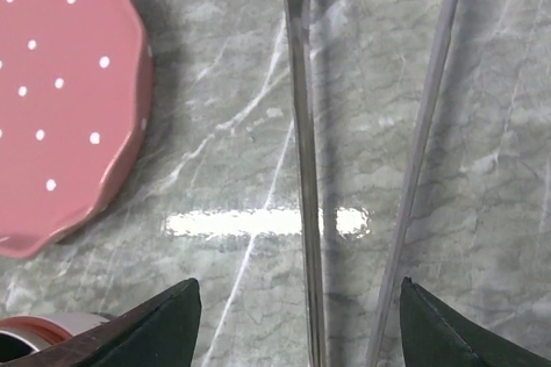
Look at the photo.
The gap from the gripper tips to the pink dotted plate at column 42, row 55 is around 9 inches.
